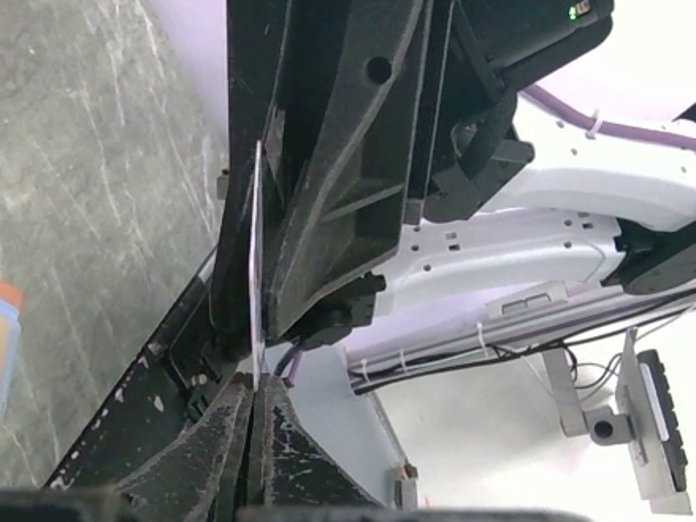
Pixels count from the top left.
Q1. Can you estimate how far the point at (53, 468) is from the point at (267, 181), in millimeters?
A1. 238 millimeters

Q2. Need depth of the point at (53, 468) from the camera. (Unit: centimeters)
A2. 31.6 centimeters

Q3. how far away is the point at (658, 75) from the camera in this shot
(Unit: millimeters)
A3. 698 millimeters

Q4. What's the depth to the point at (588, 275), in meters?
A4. 0.499 meters

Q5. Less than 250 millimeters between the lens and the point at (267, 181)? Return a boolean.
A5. True

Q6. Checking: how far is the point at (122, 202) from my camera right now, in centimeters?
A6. 47.3 centimeters

